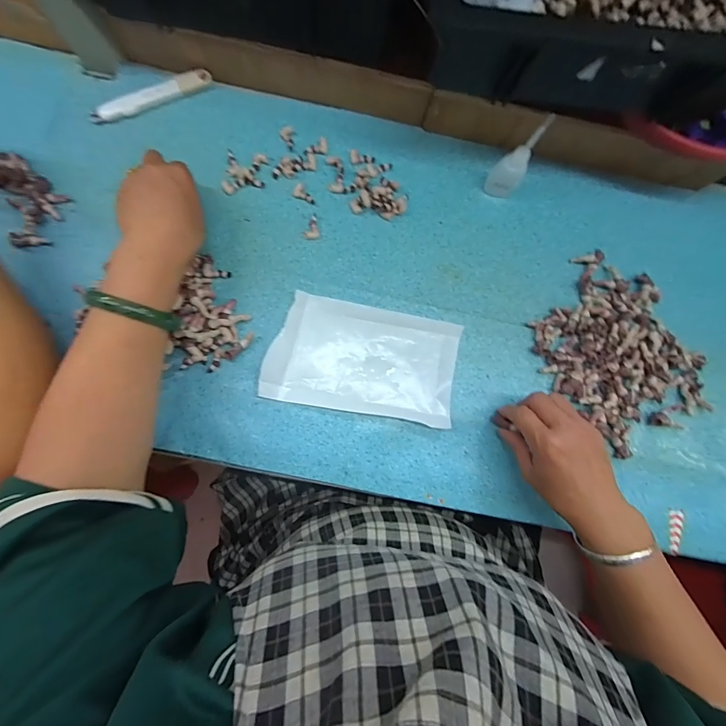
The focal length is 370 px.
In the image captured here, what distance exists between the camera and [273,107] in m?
0.435

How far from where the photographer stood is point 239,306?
0.407m

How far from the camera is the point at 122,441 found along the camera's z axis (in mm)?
289

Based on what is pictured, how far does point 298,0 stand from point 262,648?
0.509 m

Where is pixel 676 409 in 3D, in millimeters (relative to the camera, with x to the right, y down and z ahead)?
(349, 52, 415)

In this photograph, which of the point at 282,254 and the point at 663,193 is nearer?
the point at 282,254

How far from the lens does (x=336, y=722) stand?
6.65 inches

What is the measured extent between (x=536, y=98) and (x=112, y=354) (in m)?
0.428

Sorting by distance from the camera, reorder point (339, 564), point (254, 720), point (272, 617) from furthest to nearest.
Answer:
point (339, 564) → point (272, 617) → point (254, 720)

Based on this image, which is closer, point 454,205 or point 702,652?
point 702,652

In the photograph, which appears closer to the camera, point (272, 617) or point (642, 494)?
point (272, 617)

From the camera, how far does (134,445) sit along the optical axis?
301 millimetres

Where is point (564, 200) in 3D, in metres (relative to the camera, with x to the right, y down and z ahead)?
(0.240, -0.193, 0.443)

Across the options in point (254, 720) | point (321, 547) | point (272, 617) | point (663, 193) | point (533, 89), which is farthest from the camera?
point (663, 193)

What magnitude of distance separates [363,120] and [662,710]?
1.840 feet

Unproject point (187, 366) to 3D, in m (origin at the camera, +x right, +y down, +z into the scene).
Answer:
(-0.183, 0.004, 0.389)

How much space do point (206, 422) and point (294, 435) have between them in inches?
3.62

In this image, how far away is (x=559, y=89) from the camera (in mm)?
330

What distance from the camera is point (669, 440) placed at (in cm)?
41.4

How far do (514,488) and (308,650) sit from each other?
0.274 m

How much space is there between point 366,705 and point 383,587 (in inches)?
2.51

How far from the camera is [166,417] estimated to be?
386 mm

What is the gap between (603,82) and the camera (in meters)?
0.319
